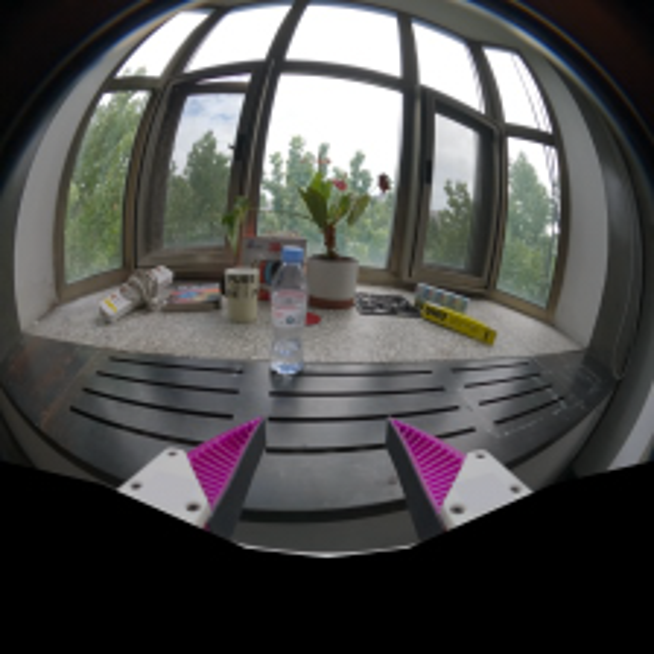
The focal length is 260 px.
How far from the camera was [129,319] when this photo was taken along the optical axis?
577 millimetres

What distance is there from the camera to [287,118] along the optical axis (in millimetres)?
869

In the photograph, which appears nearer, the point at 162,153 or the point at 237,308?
the point at 237,308

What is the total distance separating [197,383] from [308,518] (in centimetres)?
28.2

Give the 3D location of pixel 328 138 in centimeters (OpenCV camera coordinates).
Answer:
(0.4, -86.1, 93.9)

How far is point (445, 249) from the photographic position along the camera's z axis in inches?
46.92

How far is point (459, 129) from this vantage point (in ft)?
2.981

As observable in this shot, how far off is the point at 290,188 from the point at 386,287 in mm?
648

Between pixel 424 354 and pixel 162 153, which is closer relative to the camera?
pixel 424 354

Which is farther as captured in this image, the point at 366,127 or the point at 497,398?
the point at 366,127

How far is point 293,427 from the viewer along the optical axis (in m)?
0.330

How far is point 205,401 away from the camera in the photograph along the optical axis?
350 mm

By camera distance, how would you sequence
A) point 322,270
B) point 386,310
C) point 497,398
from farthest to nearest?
1. point 386,310
2. point 322,270
3. point 497,398

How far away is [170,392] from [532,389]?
2.465ft

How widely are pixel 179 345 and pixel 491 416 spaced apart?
640mm

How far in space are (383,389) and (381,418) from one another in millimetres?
69

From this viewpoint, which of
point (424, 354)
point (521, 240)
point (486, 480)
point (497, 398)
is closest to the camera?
point (486, 480)

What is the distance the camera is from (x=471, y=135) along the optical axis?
923mm

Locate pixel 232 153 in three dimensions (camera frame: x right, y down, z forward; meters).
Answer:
(-0.420, -0.761, 0.872)

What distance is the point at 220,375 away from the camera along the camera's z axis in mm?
418

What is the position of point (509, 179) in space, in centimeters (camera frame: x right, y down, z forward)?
(106.7, -85.9, 99.9)

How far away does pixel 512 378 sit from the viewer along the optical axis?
19.21 inches

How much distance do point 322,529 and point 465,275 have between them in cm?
129.2
